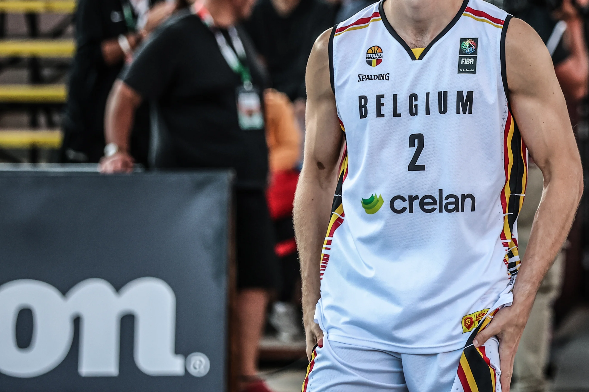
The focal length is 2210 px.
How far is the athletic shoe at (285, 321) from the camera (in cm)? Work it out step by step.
Opposite edges: (285, 302), (285, 342)
Actual size across the view ≈ 24.2 cm
Apparent size = 342 − 302 = 40 px
Depth = focal length × actual size ÷ apparent size = 2210 × 24.2 ÷ 40 = 1337.0 cm
